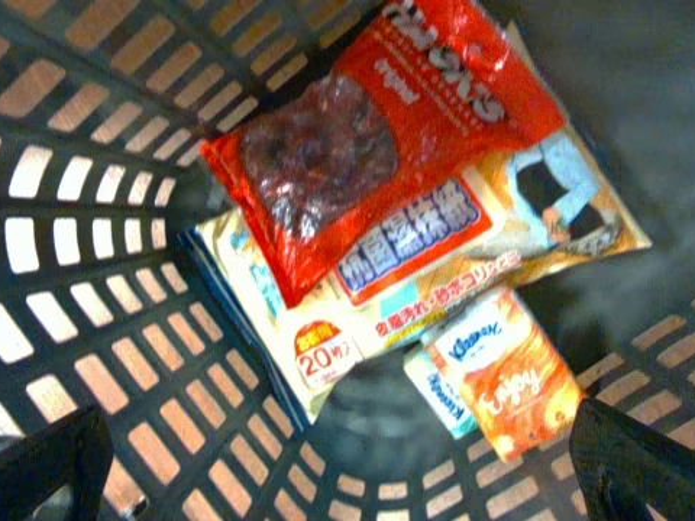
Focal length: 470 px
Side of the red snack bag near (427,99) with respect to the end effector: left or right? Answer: right
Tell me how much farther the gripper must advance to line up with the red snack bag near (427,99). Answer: 0.163 m
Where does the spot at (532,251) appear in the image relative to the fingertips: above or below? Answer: above
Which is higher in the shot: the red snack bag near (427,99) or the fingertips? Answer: the red snack bag near (427,99)
